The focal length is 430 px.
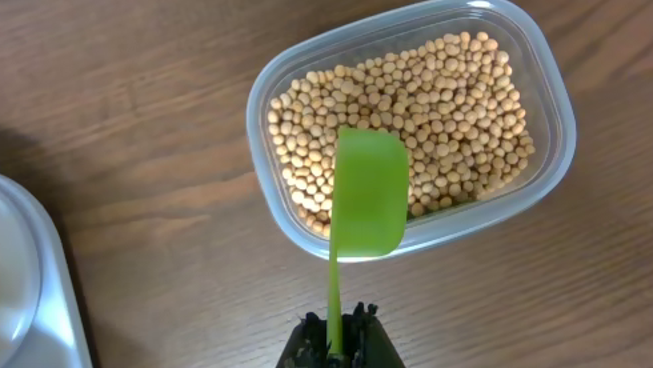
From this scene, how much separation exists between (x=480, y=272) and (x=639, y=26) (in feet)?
0.651

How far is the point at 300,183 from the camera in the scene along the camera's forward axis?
0.230 metres

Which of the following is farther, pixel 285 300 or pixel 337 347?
pixel 285 300

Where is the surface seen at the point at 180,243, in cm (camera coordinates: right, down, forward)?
(-9.9, 4.0, 29.2)

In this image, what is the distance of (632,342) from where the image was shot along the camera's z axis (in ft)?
0.883

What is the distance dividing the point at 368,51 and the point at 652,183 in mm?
207

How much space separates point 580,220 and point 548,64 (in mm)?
116

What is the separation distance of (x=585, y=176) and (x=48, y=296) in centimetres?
35.4

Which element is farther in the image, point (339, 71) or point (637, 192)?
point (637, 192)

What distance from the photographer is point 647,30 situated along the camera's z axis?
294 mm

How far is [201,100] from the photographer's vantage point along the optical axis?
0.304m

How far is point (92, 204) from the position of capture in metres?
0.298

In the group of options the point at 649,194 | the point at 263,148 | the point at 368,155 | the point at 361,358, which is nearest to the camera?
the point at 361,358

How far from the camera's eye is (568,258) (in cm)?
27.8

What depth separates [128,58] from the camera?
311 millimetres

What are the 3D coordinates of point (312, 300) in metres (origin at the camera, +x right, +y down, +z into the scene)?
(-0.009, 0.077, 0.282)

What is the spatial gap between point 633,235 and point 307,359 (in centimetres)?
28.3

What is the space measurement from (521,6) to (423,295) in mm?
208

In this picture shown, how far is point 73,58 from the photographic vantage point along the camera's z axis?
1.026 ft

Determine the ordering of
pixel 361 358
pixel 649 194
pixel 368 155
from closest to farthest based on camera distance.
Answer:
pixel 361 358
pixel 368 155
pixel 649 194

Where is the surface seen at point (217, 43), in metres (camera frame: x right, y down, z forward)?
(-0.077, -0.099, 0.309)

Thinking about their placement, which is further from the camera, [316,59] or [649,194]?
[649,194]

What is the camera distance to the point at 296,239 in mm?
215
